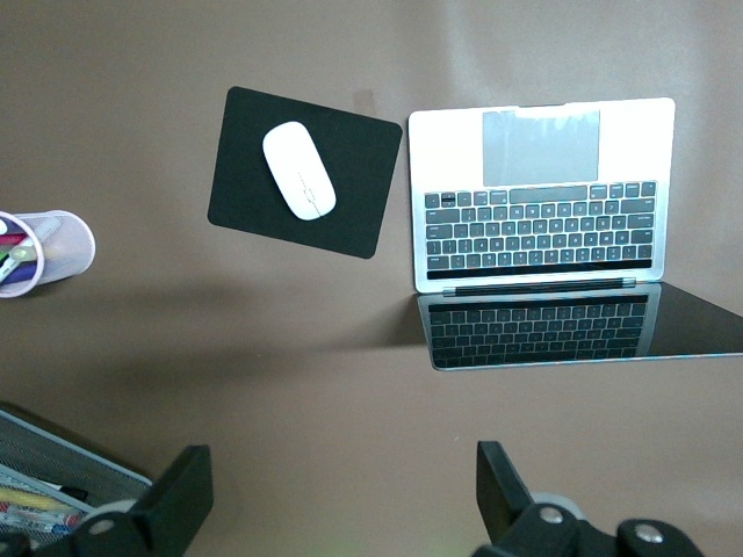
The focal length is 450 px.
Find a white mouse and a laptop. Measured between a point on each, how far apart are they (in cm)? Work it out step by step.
White mouse: at (293, 157), depth: about 50.3 cm
Laptop: at (540, 202), depth: about 52.5 cm
Offset across the image: about 28.9 cm
Depth offset = 52.5 - 50.3 = 2.2 cm
Straight-line distance = sqrt(offset across the image^2 + depth offset^2) = sqrt(28.9^2 + 2.2^2) = 29.0 cm
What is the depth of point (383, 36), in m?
0.500
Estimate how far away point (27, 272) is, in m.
0.463
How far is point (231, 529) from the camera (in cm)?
62.2
